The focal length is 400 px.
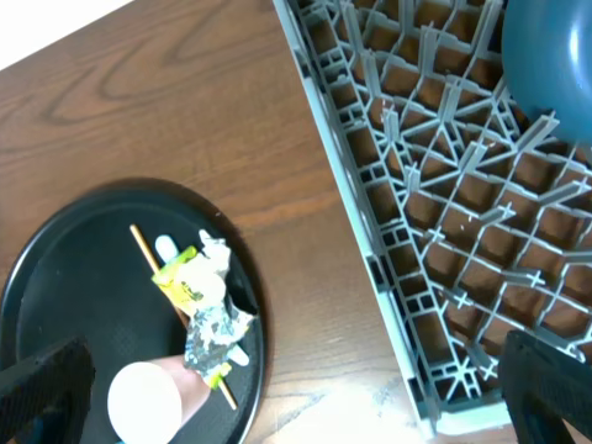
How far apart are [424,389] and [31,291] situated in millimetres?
488

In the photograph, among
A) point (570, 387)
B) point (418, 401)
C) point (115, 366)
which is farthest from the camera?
point (115, 366)

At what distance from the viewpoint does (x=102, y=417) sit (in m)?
0.468

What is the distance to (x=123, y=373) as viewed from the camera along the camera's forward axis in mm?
370

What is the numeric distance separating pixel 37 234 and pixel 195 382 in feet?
0.957

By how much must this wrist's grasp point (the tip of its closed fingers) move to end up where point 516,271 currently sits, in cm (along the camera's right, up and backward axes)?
(19.5, -1.0, -25.8)

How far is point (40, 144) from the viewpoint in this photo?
54.0 cm

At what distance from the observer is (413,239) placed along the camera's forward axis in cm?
38.6

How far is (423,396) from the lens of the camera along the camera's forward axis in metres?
0.310

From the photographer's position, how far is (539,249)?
14.12 inches

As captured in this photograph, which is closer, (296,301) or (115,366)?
(296,301)

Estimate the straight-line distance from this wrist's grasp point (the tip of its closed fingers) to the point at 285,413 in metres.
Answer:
0.363

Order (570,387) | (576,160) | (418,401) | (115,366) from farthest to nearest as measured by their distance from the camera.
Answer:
(115,366) > (576,160) > (418,401) > (570,387)

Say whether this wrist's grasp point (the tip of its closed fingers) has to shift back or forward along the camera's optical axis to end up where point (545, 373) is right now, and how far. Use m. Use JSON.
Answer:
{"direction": "back", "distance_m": 0.020}

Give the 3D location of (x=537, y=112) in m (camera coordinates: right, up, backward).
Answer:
(0.189, 0.086, -0.311)

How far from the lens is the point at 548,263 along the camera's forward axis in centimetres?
35.7

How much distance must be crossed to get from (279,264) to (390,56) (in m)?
0.243

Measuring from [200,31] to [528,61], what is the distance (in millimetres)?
369

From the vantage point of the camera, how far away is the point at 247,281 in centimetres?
42.2

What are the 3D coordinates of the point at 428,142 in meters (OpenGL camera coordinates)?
(0.130, 0.078, -0.391)

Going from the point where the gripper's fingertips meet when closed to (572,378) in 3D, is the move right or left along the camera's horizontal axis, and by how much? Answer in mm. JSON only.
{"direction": "right", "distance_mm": 49}

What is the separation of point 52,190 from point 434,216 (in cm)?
47.9

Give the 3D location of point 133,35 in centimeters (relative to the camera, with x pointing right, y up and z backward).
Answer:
(-21.1, 24.3, -51.6)

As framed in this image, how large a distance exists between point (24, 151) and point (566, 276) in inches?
26.04

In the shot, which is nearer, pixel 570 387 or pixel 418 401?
pixel 570 387

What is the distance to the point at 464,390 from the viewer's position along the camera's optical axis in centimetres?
36.0

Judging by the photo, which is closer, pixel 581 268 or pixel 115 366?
pixel 581 268
